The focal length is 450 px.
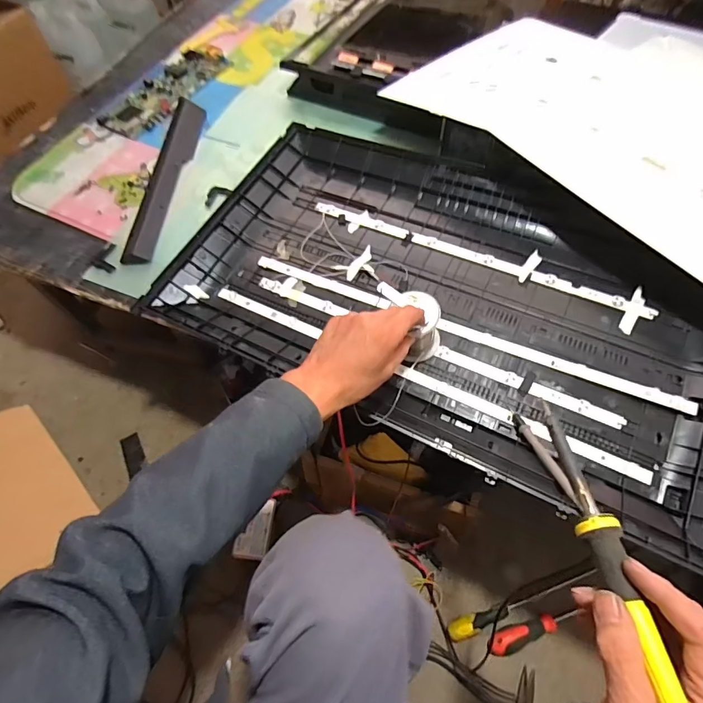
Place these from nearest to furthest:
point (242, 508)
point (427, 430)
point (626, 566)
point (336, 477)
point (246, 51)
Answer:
1. point (626, 566)
2. point (242, 508)
3. point (427, 430)
4. point (336, 477)
5. point (246, 51)

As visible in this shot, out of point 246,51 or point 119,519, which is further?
point 246,51

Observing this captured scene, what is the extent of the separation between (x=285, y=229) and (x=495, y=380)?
1.290 ft

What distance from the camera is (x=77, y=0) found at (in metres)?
1.246

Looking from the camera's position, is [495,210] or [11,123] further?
[11,123]

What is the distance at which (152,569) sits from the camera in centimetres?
32.3

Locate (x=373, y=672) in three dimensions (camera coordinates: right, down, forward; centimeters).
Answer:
(1.4, 20.8, 29.0)

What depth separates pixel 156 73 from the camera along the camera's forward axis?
91.6 cm

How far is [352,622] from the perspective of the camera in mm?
281

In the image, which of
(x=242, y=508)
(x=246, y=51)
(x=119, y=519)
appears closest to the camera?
(x=119, y=519)

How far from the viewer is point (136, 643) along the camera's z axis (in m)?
0.291

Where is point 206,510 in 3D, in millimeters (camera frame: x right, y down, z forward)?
(-112, 123, 346)

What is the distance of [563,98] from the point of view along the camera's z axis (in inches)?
26.14

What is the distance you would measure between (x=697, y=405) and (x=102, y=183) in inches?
36.48

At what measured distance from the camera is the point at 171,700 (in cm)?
62.7

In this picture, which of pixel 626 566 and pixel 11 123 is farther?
pixel 11 123

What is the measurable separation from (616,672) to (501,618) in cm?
48.1

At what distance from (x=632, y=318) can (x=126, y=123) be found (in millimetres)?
907

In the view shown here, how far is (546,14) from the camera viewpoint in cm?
104.7

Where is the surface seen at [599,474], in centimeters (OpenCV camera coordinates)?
(27.1, 13.4, 48.8)

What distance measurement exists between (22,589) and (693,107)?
93.4 cm

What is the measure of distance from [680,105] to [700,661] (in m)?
0.722

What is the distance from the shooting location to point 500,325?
0.580m
